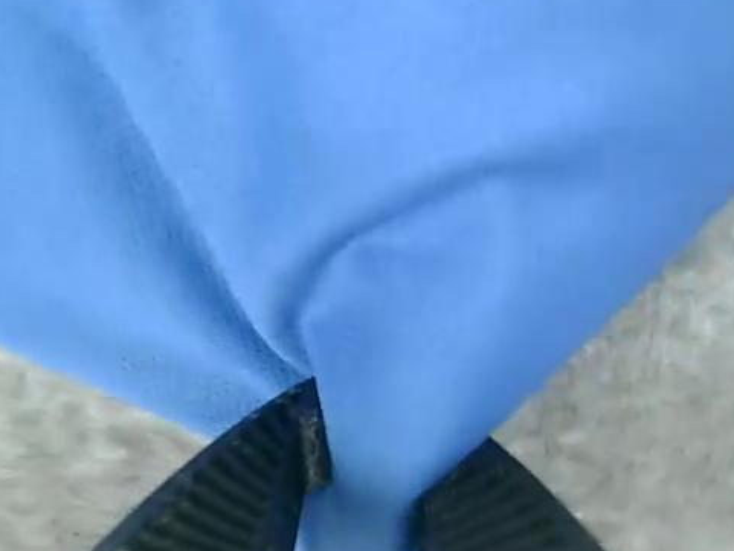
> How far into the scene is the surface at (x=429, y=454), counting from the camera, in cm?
11.4 cm
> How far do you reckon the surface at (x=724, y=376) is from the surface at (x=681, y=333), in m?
0.017 m
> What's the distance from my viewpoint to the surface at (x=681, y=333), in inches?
6.2 in
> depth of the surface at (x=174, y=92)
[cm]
13.4 cm
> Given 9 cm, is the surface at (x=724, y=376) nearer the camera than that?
no
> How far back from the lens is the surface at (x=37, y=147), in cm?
13.9 cm
